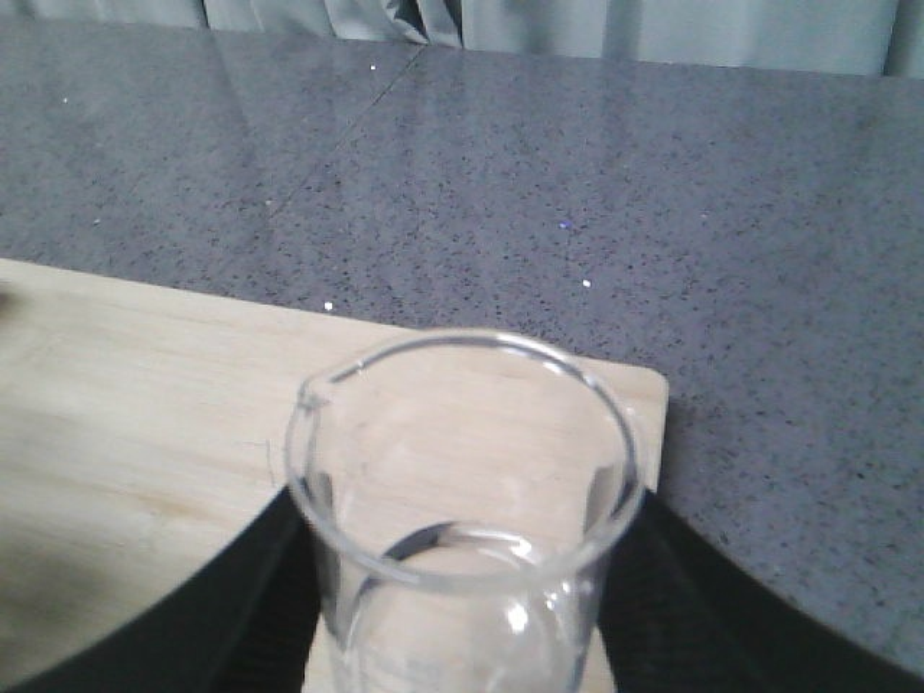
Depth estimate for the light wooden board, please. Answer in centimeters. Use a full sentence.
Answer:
The range from the camera to the light wooden board is 25.3 centimeters.
